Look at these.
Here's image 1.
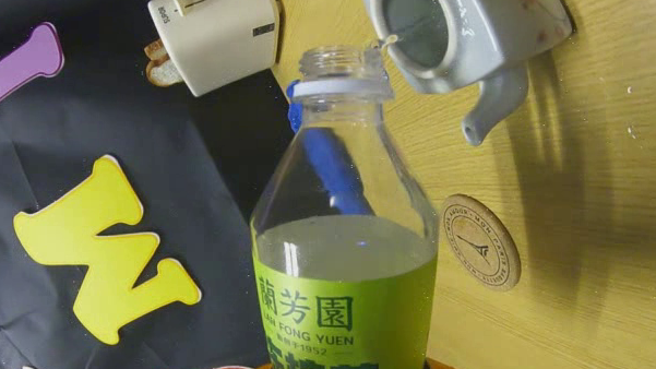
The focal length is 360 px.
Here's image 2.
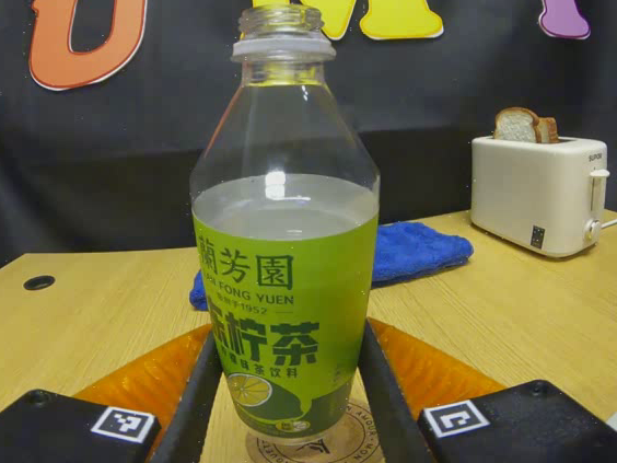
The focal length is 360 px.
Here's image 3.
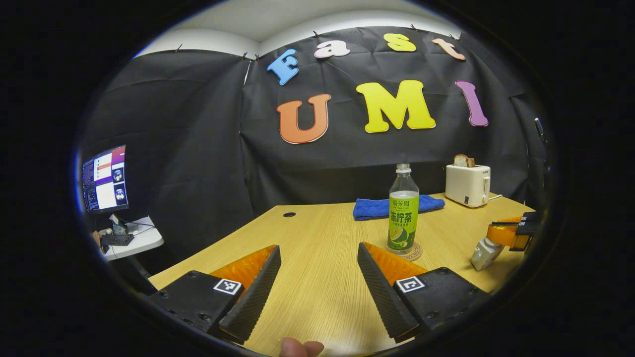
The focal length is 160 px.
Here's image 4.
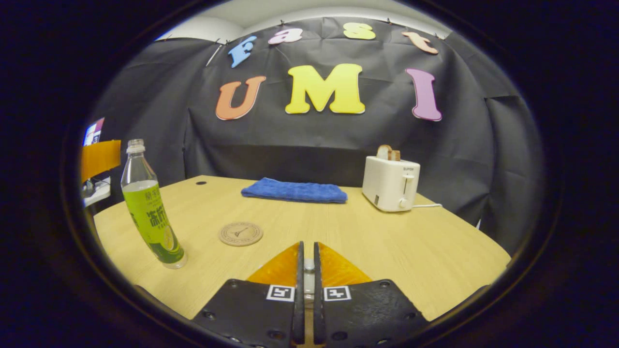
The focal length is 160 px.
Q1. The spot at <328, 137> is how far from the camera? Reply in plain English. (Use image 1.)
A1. Maybe 10.0 centimeters.

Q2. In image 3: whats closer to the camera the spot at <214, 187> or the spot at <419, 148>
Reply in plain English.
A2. The spot at <419, 148> is closest.

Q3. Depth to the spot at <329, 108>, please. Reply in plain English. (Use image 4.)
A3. Around 59.5 centimeters.

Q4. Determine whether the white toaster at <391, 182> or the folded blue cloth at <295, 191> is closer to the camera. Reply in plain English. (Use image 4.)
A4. Going with the white toaster.

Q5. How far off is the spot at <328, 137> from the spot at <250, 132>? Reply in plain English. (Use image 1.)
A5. Straight line: 50.8 centimeters.

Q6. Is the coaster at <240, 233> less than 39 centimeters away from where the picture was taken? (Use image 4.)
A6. yep

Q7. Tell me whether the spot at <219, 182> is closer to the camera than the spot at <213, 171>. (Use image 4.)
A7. yep

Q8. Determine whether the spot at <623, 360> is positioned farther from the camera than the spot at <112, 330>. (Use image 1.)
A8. nope

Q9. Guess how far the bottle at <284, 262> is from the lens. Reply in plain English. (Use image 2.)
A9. The bottle at <284, 262> sits about 8.9 centimeters away.

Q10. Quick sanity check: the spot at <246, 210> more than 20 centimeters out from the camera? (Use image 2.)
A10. nope

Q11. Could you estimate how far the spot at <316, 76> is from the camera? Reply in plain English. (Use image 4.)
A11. Approximately 56.9 centimeters.

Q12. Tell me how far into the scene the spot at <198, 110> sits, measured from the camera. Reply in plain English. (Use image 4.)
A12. It's about 69.2 centimeters away.

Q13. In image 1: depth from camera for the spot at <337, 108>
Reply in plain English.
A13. I'd estimate 10.1 centimeters.

